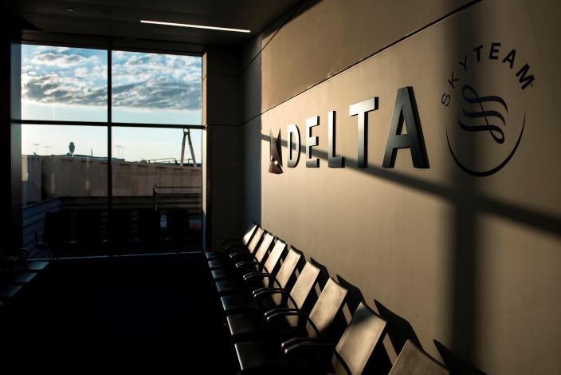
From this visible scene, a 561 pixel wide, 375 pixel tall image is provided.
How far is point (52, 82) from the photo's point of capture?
7277 mm

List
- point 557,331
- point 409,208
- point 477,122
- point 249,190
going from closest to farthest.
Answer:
point 557,331 < point 477,122 < point 409,208 < point 249,190

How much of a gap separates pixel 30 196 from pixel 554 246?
7.77 metres

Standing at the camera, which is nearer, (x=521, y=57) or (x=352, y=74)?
(x=521, y=57)

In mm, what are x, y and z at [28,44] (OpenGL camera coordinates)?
(-4253, 2412, -7156)

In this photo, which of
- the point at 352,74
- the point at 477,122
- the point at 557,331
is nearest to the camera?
the point at 557,331

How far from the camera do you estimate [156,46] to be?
7535 millimetres

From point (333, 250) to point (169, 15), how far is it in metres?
4.16

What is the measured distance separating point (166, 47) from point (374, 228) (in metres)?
6.00

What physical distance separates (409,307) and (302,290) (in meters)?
1.19

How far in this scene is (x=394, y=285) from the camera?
2.76 meters

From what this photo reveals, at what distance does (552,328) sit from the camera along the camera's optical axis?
1.66 metres

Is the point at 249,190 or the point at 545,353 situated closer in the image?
the point at 545,353

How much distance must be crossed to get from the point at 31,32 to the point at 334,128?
579 centimetres

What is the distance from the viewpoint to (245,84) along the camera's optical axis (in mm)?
7359

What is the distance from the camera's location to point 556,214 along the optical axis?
165cm

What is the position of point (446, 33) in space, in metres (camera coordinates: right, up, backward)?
(0.89, 0.82, -2.28)

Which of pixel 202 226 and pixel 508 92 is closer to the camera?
pixel 508 92

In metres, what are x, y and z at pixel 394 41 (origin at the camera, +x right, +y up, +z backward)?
(0.74, 0.95, -2.76)

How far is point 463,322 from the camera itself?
2.15 meters

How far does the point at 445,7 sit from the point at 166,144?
6319 mm

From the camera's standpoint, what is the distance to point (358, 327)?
8.57ft

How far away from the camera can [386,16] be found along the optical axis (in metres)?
2.86
